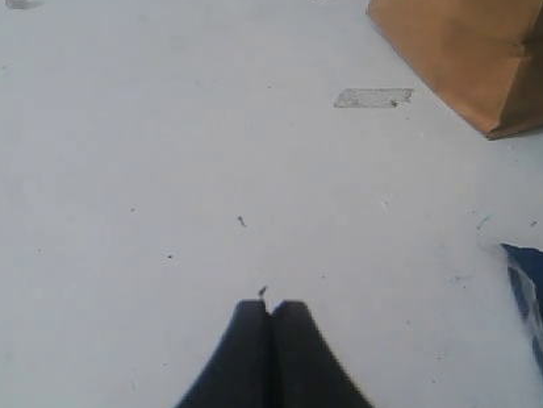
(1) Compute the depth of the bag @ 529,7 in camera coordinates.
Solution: around 31.6cm
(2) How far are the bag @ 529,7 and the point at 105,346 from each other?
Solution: around 25.1cm
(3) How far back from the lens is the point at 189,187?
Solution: around 33.4cm
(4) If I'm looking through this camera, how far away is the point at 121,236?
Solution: around 30.7cm
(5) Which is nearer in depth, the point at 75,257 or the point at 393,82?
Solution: the point at 75,257
